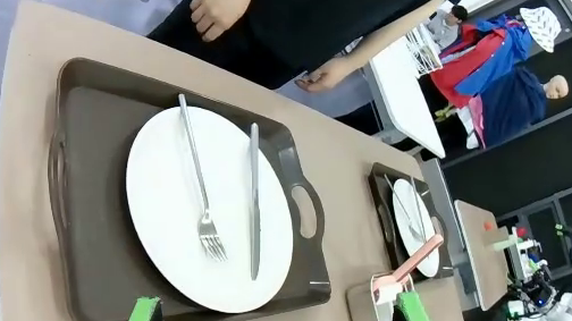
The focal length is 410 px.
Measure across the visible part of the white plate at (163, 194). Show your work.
Actual span ≈ 25.4 cm
Edge pixels: (160, 112), (258, 307)
Apparent span = √((258 - 160)² + (307 - 112)²) = 218 px
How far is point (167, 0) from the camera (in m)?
2.03
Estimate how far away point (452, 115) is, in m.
2.84
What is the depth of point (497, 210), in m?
4.21
